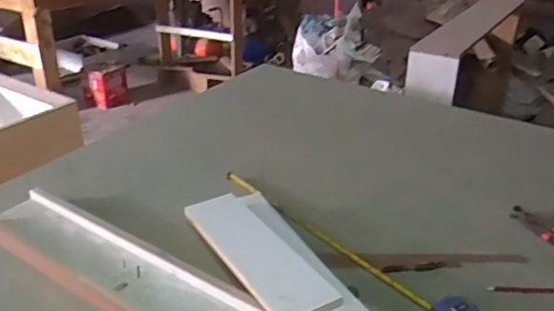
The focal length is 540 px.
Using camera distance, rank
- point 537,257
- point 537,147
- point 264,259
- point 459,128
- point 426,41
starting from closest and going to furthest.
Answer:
point 264,259 → point 537,257 → point 537,147 → point 459,128 → point 426,41

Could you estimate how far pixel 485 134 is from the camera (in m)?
1.82

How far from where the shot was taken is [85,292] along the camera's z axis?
95.7 cm

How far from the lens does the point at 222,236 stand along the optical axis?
3.369 ft

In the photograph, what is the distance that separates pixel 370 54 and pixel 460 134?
3.355 ft

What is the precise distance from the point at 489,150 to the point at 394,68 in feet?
3.00

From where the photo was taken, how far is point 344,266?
3.442 ft

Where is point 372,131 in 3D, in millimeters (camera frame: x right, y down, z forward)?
(292, -73, 1669)

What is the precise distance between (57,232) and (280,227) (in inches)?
18.60

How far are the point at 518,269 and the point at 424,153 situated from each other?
23.22 inches

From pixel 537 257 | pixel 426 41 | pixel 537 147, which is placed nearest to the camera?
pixel 537 257

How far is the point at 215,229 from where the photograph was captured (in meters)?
1.04

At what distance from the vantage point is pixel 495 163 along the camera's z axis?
5.926 feet

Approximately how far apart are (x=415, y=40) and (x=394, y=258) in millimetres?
1774

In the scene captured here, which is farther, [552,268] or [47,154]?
[47,154]

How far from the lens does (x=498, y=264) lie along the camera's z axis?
1089 millimetres

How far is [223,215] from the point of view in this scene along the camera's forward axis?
107.5 cm

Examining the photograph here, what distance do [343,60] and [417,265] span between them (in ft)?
5.96

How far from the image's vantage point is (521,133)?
5.639ft

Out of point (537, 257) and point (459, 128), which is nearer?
point (537, 257)

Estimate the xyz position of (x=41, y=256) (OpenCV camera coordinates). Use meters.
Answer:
(-0.468, 0.200, 1.055)

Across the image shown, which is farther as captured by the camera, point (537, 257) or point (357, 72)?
point (357, 72)

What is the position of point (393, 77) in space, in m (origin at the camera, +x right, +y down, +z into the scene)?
(0.559, -0.374, 2.624)
